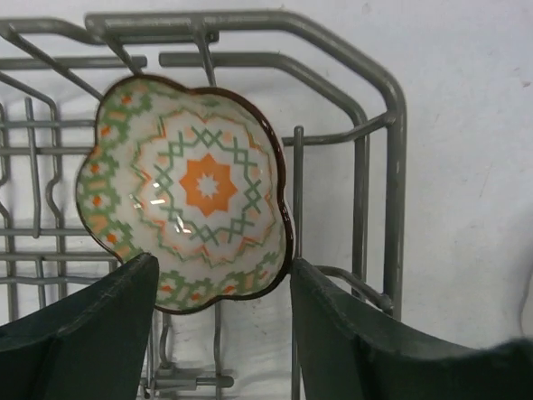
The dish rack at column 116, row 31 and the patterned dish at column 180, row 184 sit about 5.0 cm from each other.
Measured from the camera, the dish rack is 11.5 cm away.
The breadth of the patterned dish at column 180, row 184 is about 7.6 cm.
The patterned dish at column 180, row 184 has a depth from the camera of 13.4 cm.
